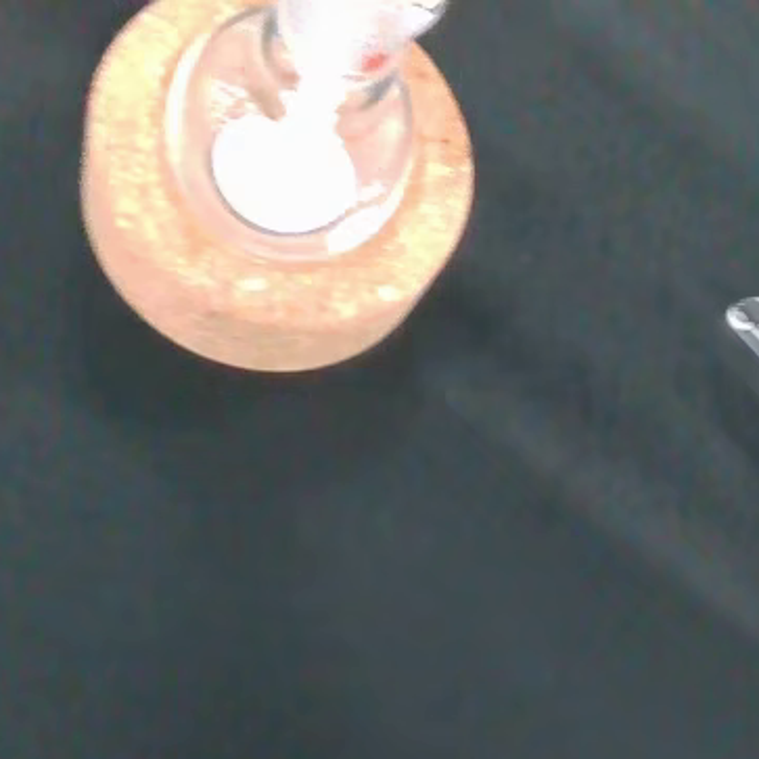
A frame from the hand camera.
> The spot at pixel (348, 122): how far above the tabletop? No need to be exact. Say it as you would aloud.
Four centimetres.
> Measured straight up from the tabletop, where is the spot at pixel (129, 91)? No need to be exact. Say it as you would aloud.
Three centimetres.
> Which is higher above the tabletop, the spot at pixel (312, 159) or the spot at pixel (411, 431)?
The spot at pixel (312, 159).
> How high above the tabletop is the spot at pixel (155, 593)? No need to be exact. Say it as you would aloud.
Zero centimetres.
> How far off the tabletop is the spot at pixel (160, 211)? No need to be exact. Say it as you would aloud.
Three centimetres.
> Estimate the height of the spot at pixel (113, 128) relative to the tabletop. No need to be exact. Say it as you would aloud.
Three centimetres.
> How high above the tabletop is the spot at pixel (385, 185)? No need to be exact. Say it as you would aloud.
Three centimetres.
